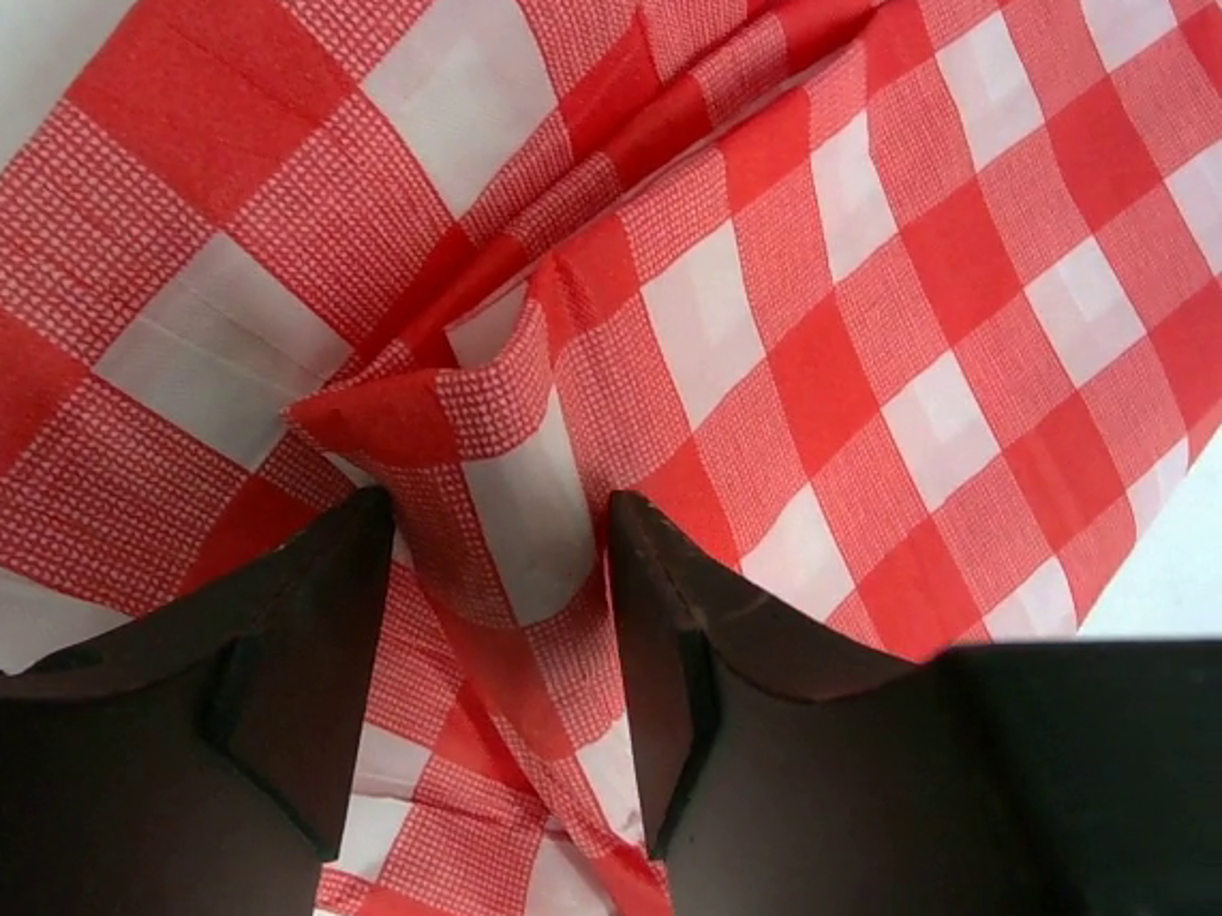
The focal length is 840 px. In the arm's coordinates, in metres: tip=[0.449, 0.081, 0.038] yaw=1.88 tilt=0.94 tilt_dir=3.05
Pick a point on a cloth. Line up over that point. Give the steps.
Cloth: at (782, 212)
Where the gripper would land: (510, 507)
Gap right in the image ≈ 0.060 m
Gap up in the image ≈ 0.055 m
Image right, in the arm's axes = (cos(yaw), sin(yaw)) = (cos(1.88), sin(1.88)) = (-0.304, 0.953)
Image up, in the arm's axes = (-sin(yaw), cos(yaw)) = (-0.953, -0.304)
Move = gap right · image right + gap up · image up = 0.060 · (-0.304, 0.953) + 0.055 · (-0.953, -0.304) = (-0.071, 0.040) m
Target = tip + move = (0.449, 0.081) + (-0.071, 0.040) = (0.378, 0.121) m
Length of the move = √((-0.071)² + 0.040²) = 0.081 m
Already lined up (within 0.02 m)? 0.081 ≥ 0.02, so no
